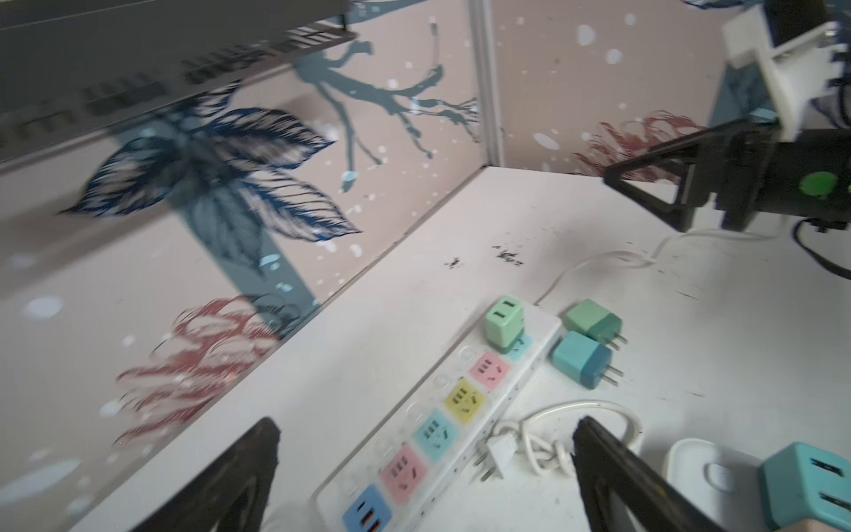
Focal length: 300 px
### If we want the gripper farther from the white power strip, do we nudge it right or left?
right

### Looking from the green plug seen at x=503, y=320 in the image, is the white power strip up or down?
down

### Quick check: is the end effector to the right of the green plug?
no

